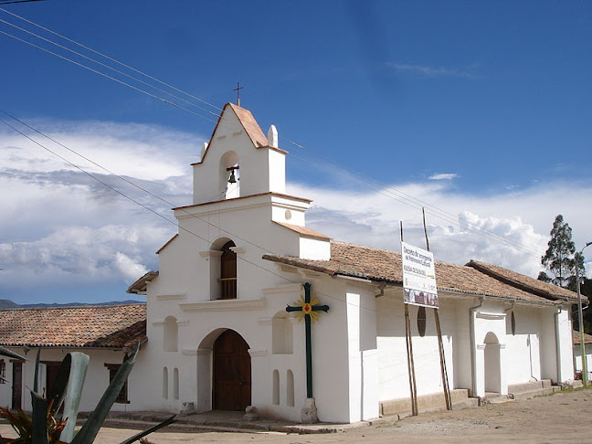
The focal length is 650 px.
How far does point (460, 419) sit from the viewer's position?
16922 millimetres

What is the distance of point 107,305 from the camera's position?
78.2 feet

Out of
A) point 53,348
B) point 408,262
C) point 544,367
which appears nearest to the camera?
point 408,262

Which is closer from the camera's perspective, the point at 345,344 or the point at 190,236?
the point at 345,344

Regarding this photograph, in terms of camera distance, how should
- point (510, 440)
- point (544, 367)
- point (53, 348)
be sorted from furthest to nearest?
point (544, 367) > point (53, 348) > point (510, 440)

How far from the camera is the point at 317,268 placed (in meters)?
15.3

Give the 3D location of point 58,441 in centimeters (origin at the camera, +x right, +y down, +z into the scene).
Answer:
(-159, 147, 437)

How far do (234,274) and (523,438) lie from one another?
28.1ft

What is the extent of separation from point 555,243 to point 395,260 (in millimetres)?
36234

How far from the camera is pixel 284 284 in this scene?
16.6 metres

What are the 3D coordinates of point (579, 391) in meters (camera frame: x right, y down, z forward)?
(11.41, 6.82, 26.19)

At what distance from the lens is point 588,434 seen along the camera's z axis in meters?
14.5

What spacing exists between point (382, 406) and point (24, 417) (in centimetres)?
1341

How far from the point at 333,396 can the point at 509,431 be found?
160 inches

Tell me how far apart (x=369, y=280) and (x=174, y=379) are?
22.4 ft

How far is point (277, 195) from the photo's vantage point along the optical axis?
1716cm

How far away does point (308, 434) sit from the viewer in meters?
14.8

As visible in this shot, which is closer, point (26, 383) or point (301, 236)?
point (301, 236)

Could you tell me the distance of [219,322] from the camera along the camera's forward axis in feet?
58.7

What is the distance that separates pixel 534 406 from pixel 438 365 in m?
3.52

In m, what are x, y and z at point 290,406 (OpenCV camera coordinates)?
(-0.15, 4.60, 16.27)

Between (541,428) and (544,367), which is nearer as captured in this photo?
(541,428)

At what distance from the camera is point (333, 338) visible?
51.7 ft
